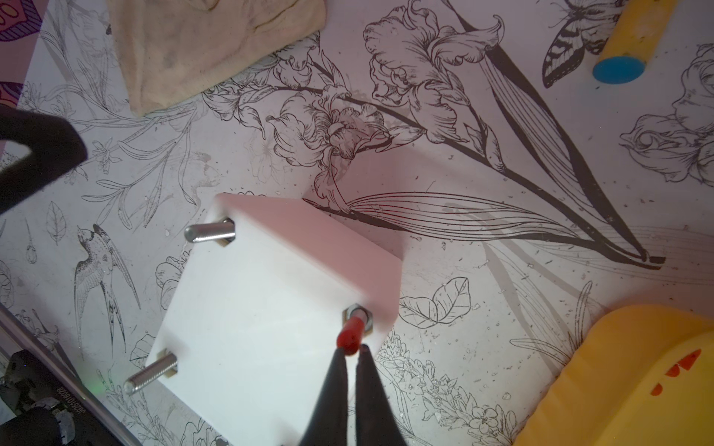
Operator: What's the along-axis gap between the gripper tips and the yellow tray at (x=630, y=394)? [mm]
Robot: 18 mm forward.
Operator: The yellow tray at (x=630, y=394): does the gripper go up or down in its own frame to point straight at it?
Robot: Down.
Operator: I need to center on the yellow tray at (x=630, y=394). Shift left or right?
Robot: right
